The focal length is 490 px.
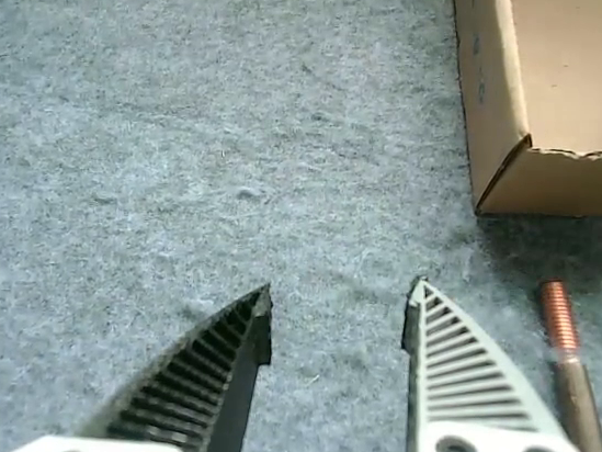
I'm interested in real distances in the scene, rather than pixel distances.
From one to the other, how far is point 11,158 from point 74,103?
0.037m

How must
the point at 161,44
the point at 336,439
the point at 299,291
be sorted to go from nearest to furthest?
the point at 336,439
the point at 299,291
the point at 161,44

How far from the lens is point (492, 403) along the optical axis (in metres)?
0.086

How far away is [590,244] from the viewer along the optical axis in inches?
7.41

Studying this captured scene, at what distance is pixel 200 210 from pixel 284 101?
0.209 ft

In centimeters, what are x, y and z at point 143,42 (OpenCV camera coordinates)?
(-7.7, -9.0, 24.3)

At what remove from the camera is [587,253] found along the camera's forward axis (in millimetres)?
187

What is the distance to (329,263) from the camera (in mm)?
190

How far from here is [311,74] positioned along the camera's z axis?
9.02 inches

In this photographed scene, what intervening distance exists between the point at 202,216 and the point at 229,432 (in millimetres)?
119

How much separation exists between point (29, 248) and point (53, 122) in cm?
6.2

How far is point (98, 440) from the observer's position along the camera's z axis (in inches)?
3.12

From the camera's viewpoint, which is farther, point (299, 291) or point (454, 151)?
point (454, 151)

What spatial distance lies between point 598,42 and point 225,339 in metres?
0.219

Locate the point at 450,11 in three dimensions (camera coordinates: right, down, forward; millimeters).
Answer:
(72, -104, 241)

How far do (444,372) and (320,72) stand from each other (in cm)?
16.8

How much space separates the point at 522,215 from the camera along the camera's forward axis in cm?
19.4

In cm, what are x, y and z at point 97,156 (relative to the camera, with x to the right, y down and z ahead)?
(-8.9, -3.0, 21.7)

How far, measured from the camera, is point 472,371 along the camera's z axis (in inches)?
3.72

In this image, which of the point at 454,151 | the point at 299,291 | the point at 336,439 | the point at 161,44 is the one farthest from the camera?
the point at 161,44

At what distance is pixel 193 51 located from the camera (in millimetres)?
239

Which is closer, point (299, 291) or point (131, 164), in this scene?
point (299, 291)

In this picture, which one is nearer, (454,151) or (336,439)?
(336,439)
